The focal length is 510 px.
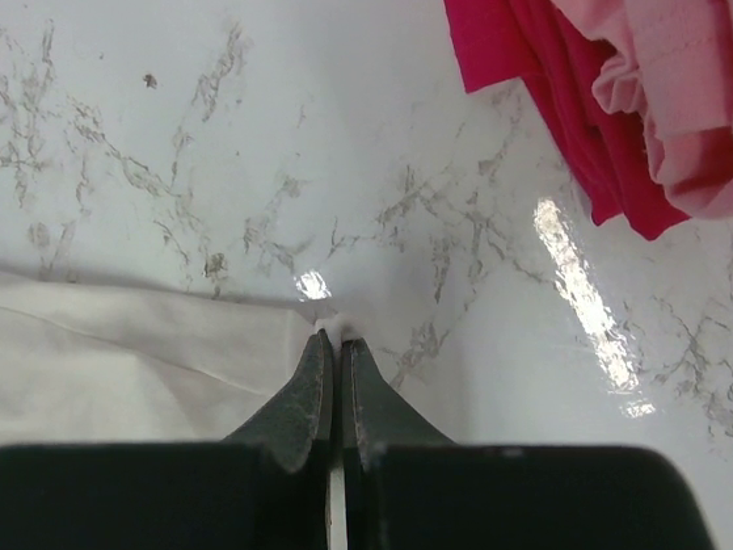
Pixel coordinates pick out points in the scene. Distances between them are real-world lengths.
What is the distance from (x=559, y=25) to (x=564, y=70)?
0.53 inches

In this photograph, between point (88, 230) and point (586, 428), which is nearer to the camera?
point (586, 428)

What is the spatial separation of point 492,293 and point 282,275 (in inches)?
3.39

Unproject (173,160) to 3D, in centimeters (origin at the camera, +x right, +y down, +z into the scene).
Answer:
(-8.4, -4.9, 21.9)

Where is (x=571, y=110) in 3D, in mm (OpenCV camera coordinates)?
(61, -49, 155)

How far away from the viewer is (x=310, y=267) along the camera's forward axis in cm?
21.3

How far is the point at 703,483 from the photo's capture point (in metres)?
0.19

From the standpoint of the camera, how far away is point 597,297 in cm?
19.1

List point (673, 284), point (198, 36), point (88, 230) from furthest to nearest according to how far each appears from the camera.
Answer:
1. point (88, 230)
2. point (198, 36)
3. point (673, 284)

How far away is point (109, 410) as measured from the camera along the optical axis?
0.25m

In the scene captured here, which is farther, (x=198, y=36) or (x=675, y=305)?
(x=198, y=36)

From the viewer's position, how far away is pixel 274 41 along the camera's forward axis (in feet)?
0.66

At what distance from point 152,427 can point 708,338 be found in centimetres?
23.8

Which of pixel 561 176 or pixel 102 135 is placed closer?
pixel 561 176

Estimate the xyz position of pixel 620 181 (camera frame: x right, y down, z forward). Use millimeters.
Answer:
(69, -25, 141)

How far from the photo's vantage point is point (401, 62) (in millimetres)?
191

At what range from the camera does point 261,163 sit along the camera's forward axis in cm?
21.0

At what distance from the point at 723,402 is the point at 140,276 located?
0.24 meters

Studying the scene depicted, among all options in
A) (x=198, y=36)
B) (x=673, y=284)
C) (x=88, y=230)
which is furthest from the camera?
(x=88, y=230)

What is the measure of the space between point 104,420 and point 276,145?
0.535 feet

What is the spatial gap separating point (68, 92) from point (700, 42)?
238 mm

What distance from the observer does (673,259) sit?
183mm

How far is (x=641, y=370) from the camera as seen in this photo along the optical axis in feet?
0.63
